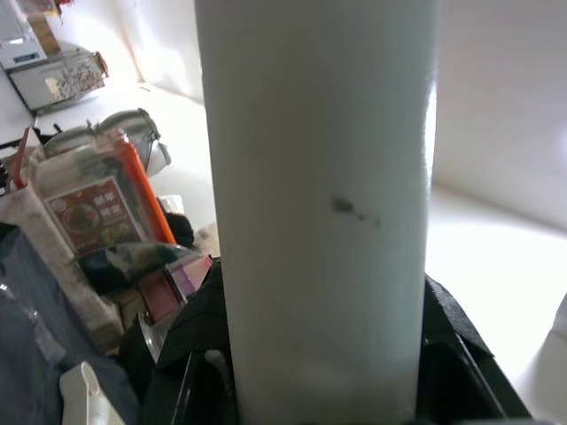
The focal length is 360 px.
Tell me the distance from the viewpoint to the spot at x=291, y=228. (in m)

Approximately 0.054 m

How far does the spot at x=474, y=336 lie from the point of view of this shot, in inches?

Approximately 2.6 in

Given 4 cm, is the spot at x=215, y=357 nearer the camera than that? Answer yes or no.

No

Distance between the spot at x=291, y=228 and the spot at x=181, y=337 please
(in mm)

Approximately 32 mm

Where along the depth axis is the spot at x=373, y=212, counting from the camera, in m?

Approximately 0.053 m

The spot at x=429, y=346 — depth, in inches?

Approximately 2.6 in

